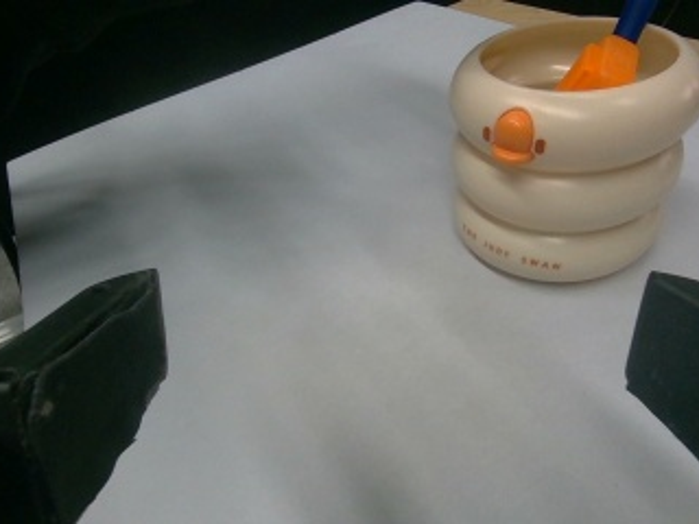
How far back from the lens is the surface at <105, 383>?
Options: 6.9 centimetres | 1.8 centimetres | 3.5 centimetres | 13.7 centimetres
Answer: 6.9 centimetres
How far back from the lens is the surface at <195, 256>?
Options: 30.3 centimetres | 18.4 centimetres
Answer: 30.3 centimetres
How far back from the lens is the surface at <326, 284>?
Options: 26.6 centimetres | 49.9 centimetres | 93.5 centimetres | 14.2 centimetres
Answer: 26.6 centimetres
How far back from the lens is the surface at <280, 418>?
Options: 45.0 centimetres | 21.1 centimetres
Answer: 21.1 centimetres
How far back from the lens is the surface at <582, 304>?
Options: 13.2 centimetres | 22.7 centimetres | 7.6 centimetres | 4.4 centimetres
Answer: 22.7 centimetres
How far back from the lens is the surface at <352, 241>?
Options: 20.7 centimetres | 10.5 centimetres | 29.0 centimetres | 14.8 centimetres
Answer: 29.0 centimetres
